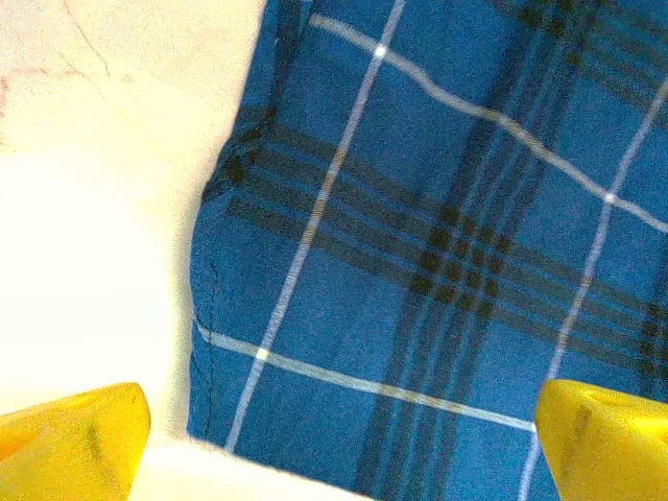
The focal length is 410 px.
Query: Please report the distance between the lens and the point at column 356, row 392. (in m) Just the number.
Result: 0.146
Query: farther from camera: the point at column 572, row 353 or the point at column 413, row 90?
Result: point at column 572, row 353
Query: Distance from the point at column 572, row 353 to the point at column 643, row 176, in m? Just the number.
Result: 0.085
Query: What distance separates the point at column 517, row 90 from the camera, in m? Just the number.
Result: 0.159
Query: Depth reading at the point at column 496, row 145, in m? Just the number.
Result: 0.157
